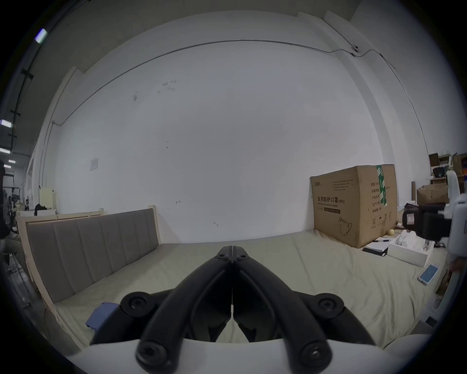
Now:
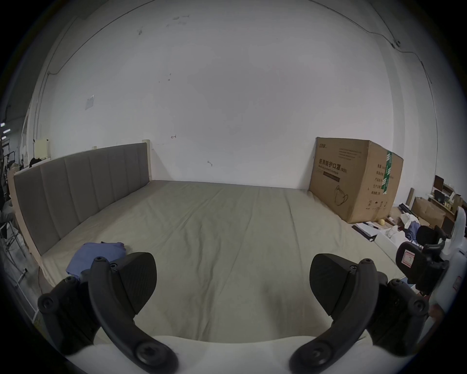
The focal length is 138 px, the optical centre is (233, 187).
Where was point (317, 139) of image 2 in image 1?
[311, 178]
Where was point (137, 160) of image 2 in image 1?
[146, 226]
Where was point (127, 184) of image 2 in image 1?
[138, 248]
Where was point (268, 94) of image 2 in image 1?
[257, 149]
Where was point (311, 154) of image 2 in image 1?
[308, 194]
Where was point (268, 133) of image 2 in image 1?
[264, 186]
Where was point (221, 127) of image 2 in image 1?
[221, 189]
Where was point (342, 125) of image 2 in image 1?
[331, 157]
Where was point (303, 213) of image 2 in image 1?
[312, 253]
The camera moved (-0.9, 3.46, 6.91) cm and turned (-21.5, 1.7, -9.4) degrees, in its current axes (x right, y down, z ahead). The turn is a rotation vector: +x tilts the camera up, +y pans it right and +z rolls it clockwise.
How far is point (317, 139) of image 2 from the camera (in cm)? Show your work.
Match in image 1: (311, 178)
Lens distortion: too large to triangulate
Depth by eye ≈ 106.1 cm
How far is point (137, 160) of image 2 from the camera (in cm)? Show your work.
Match in image 1: (146, 226)
Lens distortion: too large to triangulate
Depth by eye ≈ 91.2 cm
